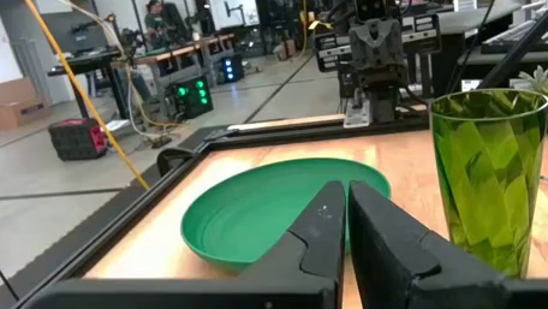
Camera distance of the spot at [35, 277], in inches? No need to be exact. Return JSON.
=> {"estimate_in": 80}
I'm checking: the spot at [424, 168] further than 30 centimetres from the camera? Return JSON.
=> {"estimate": true}
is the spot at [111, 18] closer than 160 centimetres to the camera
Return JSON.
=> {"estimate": false}
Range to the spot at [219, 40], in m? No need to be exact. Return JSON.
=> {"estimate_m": 4.85}
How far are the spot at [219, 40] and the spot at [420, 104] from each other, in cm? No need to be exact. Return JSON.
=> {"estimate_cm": 439}
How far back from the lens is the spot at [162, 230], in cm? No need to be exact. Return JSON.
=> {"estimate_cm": 54}
